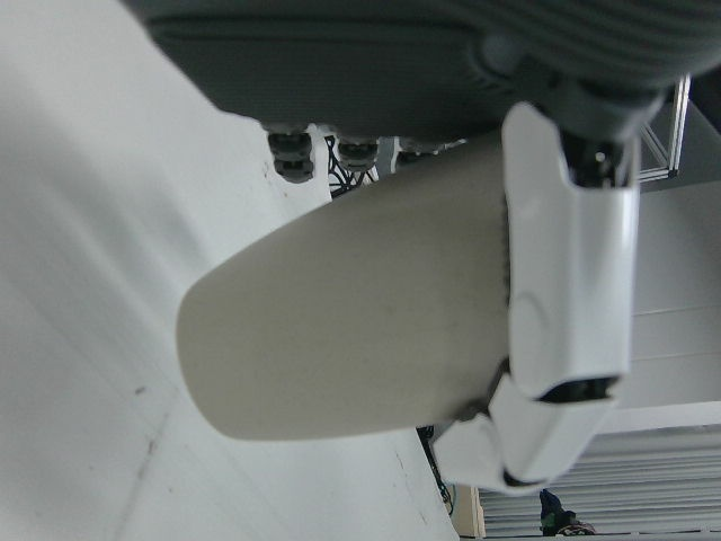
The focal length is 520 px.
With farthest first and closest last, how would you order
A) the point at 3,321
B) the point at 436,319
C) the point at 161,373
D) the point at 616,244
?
the point at 161,373, the point at 3,321, the point at 436,319, the point at 616,244

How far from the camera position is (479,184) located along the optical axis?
102 mm

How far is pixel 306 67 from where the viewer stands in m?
0.083

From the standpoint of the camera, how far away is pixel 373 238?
4.34 inches

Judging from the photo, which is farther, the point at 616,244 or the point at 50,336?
the point at 50,336

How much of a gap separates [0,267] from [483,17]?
0.213 metres

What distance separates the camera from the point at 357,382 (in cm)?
11.3

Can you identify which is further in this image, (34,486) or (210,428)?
(210,428)

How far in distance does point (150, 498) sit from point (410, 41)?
0.268 meters

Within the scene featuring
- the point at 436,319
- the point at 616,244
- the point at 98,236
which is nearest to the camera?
the point at 616,244

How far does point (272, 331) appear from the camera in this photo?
122 millimetres

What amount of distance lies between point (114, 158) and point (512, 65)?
253 mm

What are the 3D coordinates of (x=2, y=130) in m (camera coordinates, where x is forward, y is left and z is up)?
(0.215, 0.149, 0.057)

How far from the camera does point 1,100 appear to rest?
0.216 metres

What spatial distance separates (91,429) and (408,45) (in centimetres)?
23.0

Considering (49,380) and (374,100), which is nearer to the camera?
(374,100)

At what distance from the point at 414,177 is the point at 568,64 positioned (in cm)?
5.0

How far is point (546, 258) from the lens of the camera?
0.254 ft

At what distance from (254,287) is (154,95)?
247 mm

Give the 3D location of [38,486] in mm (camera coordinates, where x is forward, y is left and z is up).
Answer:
(206, 128, -87)

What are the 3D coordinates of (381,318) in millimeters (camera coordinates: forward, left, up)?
(108, -4, -10)

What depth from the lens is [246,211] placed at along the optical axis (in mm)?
421

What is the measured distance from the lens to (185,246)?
1.077ft
